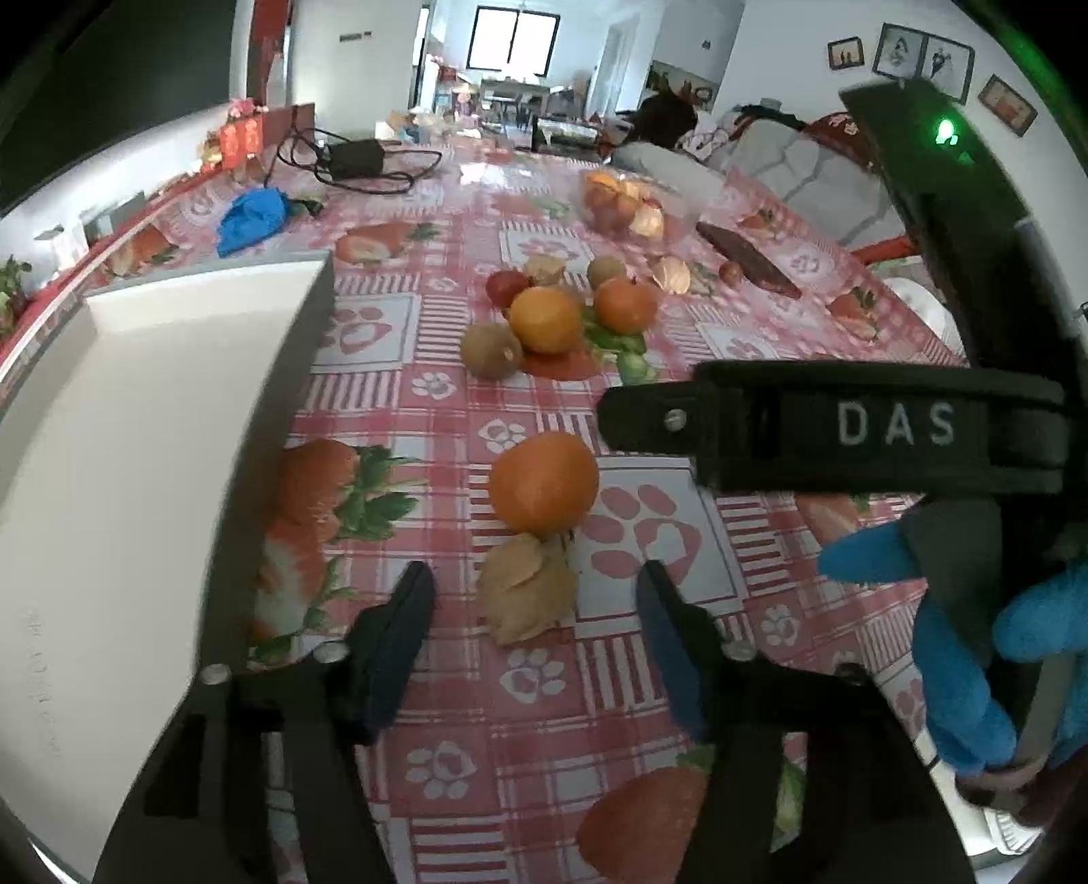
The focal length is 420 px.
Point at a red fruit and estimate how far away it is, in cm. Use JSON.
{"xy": [504, 287], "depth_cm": 21.7}
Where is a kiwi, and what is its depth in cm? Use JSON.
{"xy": [493, 354], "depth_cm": 17.6}
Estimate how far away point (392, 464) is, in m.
0.15
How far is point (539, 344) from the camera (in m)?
0.19
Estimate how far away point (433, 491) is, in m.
0.15
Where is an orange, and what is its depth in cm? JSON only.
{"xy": [542, 486], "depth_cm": 12.3}
